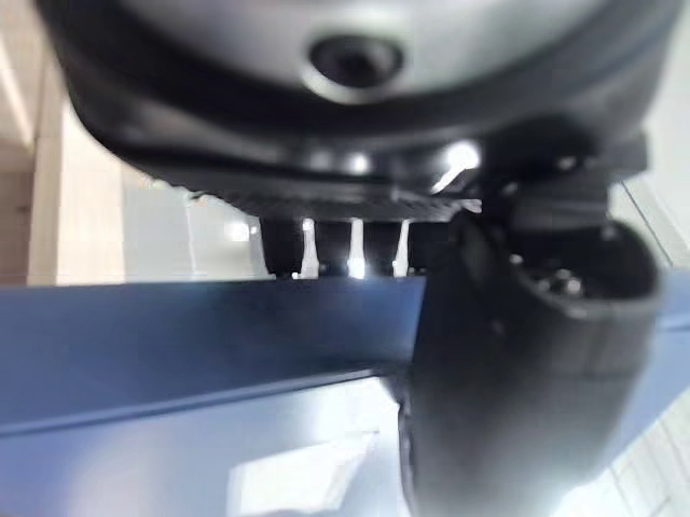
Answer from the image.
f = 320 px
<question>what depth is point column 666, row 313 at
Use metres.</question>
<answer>0.119 m.</answer>
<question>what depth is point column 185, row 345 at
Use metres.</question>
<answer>0.065 m.</answer>
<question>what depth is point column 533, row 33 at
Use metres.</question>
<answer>0.033 m.</answer>
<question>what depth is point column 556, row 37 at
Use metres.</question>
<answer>0.034 m.</answer>
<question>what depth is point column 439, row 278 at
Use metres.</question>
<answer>0.054 m.</answer>
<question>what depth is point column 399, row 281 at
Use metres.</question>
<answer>0.086 m.</answer>
